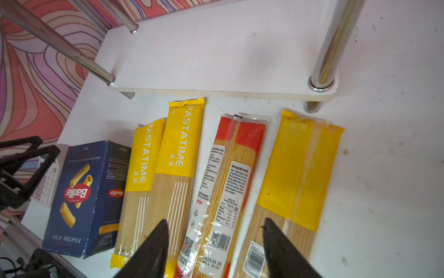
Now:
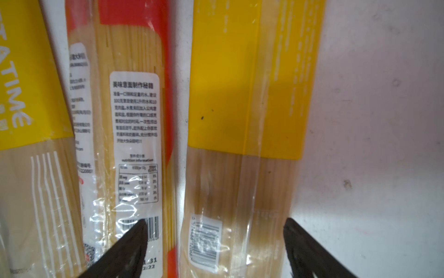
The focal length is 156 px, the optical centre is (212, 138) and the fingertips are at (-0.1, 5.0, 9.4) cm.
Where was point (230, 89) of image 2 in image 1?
[284, 185]
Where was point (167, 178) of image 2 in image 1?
[240, 217]
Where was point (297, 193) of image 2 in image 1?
[312, 254]
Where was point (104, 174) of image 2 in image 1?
[213, 203]
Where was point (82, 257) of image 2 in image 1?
[179, 244]
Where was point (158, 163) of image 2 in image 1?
[239, 207]
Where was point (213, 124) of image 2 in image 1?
[273, 198]
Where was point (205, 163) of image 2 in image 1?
[264, 216]
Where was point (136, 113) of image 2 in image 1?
[237, 181]
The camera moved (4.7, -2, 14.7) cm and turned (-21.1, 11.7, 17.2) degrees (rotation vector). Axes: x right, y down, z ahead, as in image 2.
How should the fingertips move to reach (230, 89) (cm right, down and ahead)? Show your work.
Same point in image 1: (284, 185)
Lens distortion: small, but non-square pixels can throw off triangulation
Estimated depth ≈ 9.8 cm
Right of the camera ≈ 1.1 cm
Down from the camera ≈ -2.9 cm
From the fingertips = (right, down, depth) - fingertips = (1.1, -2.9, 9.8) - (-0.1, 5.0, 9.4) = (1.2, -7.9, 0.4) cm
Between the fingers? no
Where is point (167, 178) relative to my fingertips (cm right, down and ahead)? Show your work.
Same point in image 1: (240, 217)
Lens distortion: small
Corrected for the turn = (240, 217) rotated by (21.1, -11.7, -17.2) degrees = (218, 148)
Parallax in x = 218 - 167 = 51 px
Pixels from centre = 218 - 212 = 6 px
Depth = (focal length × move right - pixels from centre × move ahead) / parallax = (156 × 4.7 - 6 × 14.7) / 51 = (733.2 - 88.2) / 51 = 645 / 51 = 12.6 cm
Right of the camera ≈ -3.7 cm
Down from the camera ≈ 3.0 cm
From the fingertips = (right, down, depth) - fingertips = (-3.7, 3.0, 12.6) - (-0.1, 5.0, 9.4) = (-3.6, -2.0, 3.2) cm
Between the fingers? no
